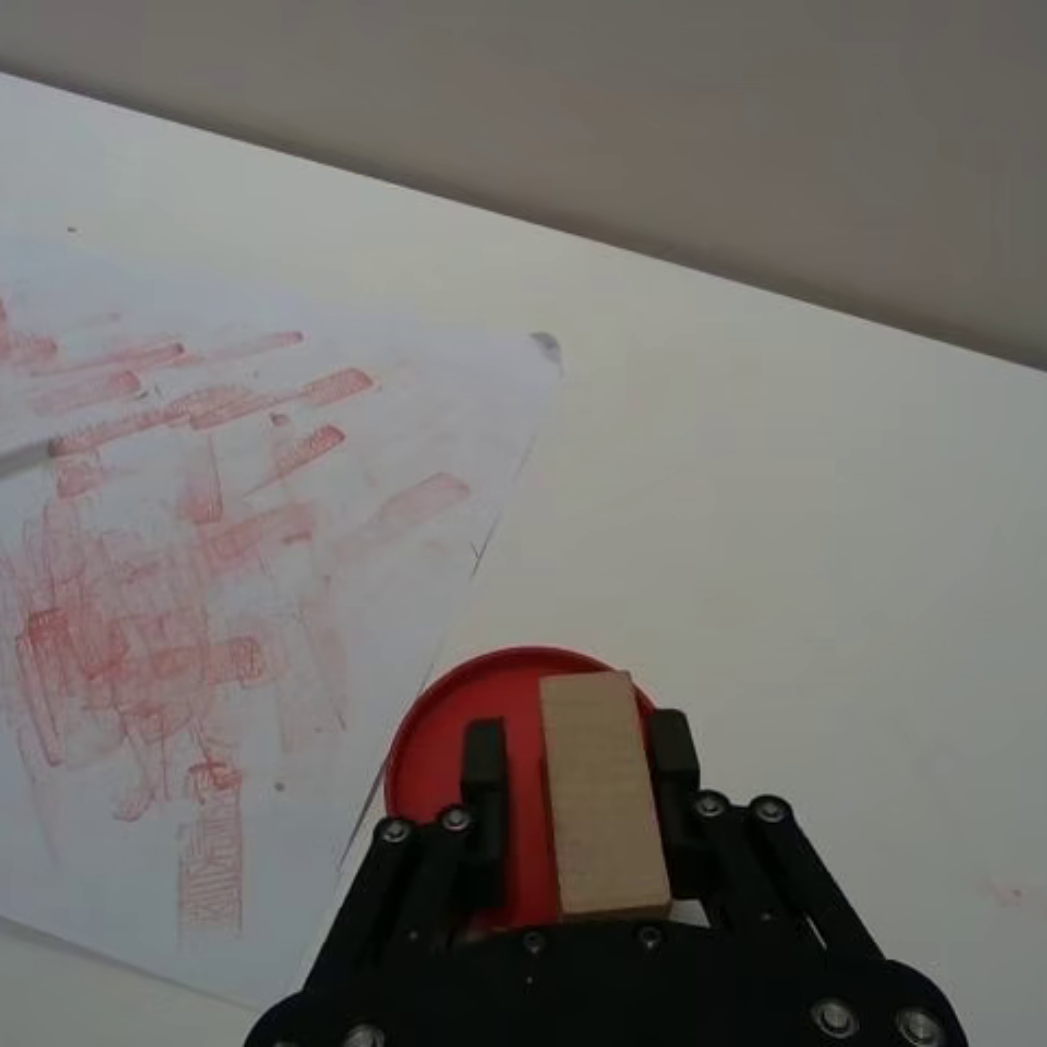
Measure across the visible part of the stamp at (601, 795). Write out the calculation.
Actual span ~ 1.8 cm
Edge pixels: (550, 801), (650, 791)
Span in the image = sqrt((650 - 550)**2 + (801 - 791)**2) = 100 px
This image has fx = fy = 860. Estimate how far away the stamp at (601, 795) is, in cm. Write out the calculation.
Depth = focal length * actual span / span in the image = 860 * 1.8 / 100 = 15.5 cm
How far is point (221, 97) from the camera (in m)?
0.37
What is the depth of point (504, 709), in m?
0.21
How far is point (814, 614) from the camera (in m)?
0.23
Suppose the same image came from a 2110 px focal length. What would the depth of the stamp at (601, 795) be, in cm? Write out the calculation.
Depth = focal length * actual span / span in the image = 2110 * 1.8 / 100 = 38.0 cm
